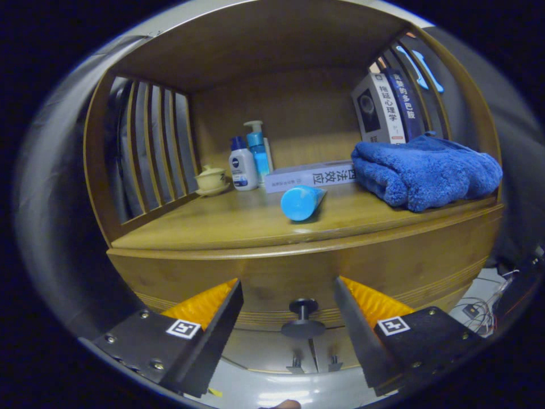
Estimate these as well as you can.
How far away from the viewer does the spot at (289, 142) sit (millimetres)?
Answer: ~559 mm.
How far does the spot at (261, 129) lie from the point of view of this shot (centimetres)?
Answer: ~55.8 cm.
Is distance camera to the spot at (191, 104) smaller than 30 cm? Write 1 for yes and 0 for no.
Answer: 0
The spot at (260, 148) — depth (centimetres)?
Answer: ~48.8 cm.
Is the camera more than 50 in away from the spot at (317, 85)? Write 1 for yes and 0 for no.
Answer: 0
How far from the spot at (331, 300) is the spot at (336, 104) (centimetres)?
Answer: ~60.4 cm.
